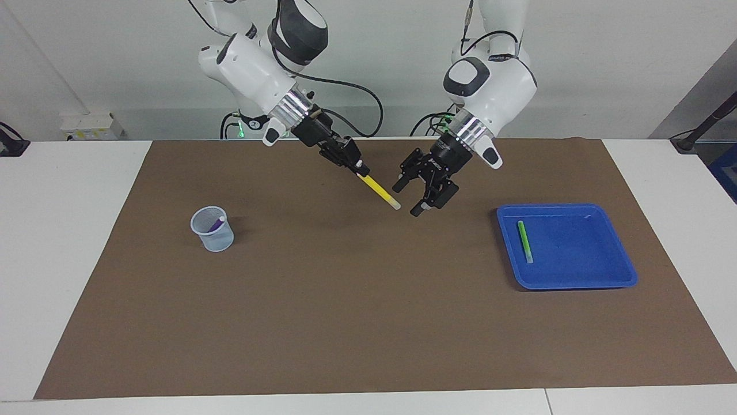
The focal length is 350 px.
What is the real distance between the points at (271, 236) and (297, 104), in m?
0.47
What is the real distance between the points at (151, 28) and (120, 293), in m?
1.21
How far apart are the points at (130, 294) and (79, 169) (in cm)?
52.7
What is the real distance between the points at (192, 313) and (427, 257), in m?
0.62
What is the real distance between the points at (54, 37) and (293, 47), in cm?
157.0
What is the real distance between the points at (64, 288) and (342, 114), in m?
1.42
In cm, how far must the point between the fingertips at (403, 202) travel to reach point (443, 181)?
9.8
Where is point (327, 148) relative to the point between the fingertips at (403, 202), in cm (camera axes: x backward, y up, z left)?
4.4, 10.8, 15.6
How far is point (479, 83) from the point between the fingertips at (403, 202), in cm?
27.5
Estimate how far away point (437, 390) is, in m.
0.78
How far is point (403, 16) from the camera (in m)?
1.53
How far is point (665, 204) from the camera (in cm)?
111.0
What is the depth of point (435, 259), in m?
0.98
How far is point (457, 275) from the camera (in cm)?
94.9
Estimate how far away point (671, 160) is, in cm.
122.2
